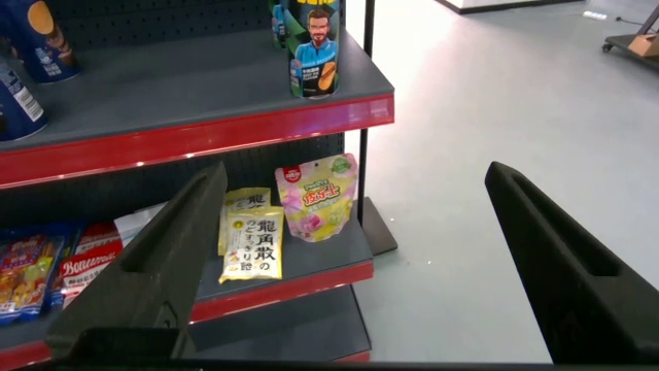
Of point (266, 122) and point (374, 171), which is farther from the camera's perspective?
point (374, 171)

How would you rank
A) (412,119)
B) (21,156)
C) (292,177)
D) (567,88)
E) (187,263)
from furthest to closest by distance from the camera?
(567,88) > (412,119) > (292,177) > (21,156) > (187,263)

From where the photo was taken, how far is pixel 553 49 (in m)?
2.725

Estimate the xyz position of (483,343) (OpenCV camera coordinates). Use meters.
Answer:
(0.527, 0.545, 1.171)

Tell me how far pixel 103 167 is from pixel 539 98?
99.46 inches

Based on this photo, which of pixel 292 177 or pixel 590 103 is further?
pixel 590 103

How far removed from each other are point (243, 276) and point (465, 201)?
48.33 inches

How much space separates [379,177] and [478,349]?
33.84 inches

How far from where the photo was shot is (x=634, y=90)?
234.9cm

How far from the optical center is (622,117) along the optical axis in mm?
2130

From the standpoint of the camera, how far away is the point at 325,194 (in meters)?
0.736

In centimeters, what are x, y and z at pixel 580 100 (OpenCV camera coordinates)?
(164.3, -55.2, 224.1)

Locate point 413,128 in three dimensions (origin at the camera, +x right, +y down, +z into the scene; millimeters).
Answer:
(492, -330, 2004)

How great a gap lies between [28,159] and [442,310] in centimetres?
124.0

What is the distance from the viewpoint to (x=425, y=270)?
1.358 meters

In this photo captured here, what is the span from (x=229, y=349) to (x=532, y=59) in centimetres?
284.5

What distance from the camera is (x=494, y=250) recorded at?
1430 mm

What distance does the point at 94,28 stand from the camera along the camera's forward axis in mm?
588

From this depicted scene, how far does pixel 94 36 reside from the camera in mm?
593

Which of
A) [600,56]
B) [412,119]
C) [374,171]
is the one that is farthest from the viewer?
[600,56]

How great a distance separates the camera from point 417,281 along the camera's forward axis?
132.5cm

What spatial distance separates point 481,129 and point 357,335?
1.471 m

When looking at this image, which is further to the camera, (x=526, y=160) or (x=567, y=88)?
(x=567, y=88)
